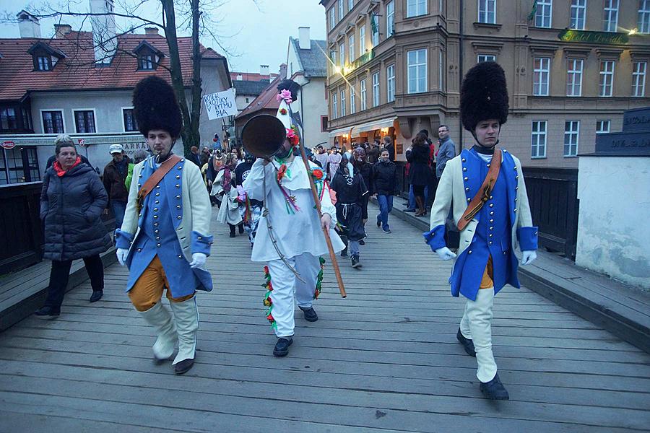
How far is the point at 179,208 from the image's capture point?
3158mm

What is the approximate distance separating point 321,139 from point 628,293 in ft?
120

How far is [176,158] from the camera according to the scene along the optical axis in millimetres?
3283

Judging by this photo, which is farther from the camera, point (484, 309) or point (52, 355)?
point (52, 355)

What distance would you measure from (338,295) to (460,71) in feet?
64.2

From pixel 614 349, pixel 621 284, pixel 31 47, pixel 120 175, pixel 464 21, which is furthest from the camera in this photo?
pixel 31 47

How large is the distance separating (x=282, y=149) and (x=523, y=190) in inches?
76.3

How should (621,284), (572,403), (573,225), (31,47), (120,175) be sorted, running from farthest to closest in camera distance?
(31,47) > (120,175) > (573,225) > (621,284) > (572,403)

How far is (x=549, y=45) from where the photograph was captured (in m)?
22.6

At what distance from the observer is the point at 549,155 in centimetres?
2350

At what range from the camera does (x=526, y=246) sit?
9.89ft

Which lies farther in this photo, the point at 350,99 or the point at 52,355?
the point at 350,99

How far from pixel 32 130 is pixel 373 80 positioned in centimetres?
2010

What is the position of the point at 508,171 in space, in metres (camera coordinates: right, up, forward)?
(1.28, 0.32, 2.96)

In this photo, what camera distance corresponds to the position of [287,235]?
373 cm

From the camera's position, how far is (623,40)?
23.7 m

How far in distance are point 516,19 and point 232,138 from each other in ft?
103

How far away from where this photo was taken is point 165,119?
3234 millimetres

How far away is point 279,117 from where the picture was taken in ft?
12.1

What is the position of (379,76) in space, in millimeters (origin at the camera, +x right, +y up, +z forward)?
(3088, 7913, 23969)

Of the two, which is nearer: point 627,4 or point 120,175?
point 120,175

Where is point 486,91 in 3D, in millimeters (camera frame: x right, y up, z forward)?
(1149, 892, 3014)

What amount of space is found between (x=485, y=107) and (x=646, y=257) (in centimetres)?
281
